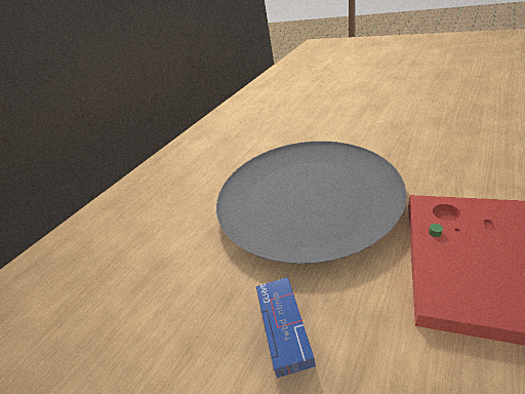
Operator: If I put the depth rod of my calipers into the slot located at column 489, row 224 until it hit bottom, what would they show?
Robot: around 0.004 m
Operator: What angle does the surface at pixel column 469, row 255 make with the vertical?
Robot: around 90°
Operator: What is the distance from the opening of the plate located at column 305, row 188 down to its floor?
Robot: around 0.018 m
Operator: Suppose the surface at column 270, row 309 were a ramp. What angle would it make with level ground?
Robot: around 0°
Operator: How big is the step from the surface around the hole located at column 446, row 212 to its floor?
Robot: around 0.010 m
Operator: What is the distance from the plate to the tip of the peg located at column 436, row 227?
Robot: around 0.008 m
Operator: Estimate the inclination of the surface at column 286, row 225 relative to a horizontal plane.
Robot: around 0°
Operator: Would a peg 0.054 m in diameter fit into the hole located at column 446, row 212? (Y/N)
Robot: N
